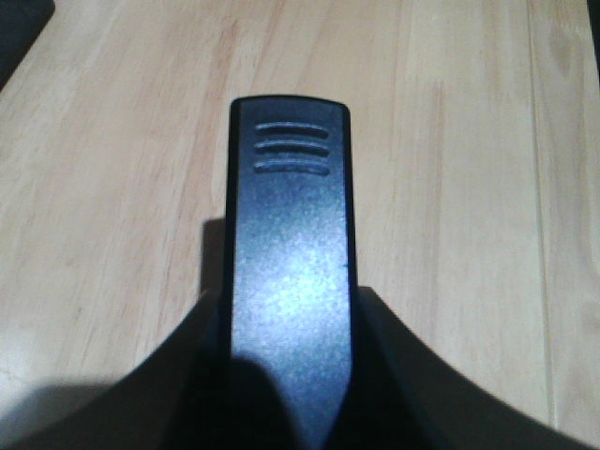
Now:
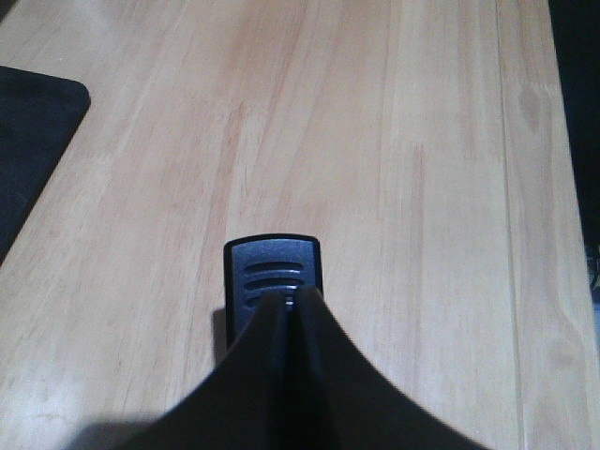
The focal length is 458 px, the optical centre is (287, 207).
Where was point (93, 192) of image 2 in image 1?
[53, 110]
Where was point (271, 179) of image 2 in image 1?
hidden
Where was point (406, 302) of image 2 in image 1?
[422, 253]
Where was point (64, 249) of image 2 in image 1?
[15, 174]
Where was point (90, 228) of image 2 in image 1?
[48, 151]
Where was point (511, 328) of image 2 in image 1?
[539, 287]
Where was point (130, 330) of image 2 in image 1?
[94, 272]
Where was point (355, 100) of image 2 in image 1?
[367, 28]
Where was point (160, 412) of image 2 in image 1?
[127, 369]
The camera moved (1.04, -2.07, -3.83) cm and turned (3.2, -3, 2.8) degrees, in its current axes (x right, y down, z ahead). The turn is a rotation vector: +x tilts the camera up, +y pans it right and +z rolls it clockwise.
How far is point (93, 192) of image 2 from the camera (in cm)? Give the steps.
Same point in image 1: (53, 110)
Lens distortion: small
With the camera's turn undone = (53, 110) rotated by (-3.2, 3, -2.8) degrees = (81, 149)
Disparity in y = 149 − 192 = -43 px
Pixels from centre = 149 − 207 = -58 px
Depth = (focal length × move down − pixels from centre × move ahead) ÷ disparity = (458 × (-2.07) − (-58) × (-3.83)) ÷ (-43) = (-948.06 − 222.14) ÷ (-43) = -1170.2 ÷ (-43) = 27.2 cm
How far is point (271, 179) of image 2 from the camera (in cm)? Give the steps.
Same point in image 1: hidden, so can't triangulate
Depth by eye ≈ 27.9 cm
